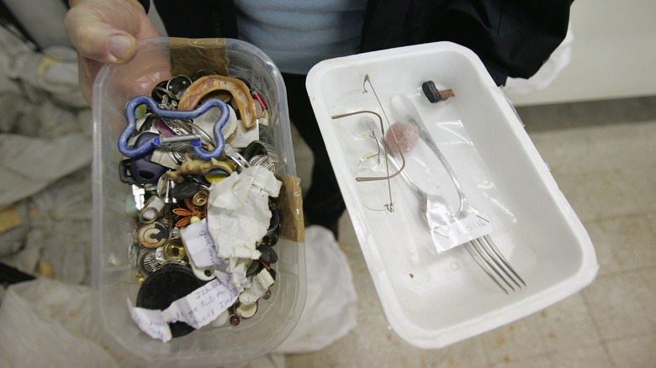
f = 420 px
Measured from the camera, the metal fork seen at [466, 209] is 34.7 centimeters away.
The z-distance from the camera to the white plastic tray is 33.8 centimeters.
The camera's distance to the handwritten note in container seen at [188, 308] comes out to 31.3 centimeters.
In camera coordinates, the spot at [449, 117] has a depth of 38.4 centimeters.
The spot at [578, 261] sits 30.9 centimeters from the camera.
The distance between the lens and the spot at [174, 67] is 37.4 centimeters.
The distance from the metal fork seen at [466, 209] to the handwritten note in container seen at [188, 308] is 23.2 centimeters.
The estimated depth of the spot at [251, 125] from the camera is 35.3 centimeters.
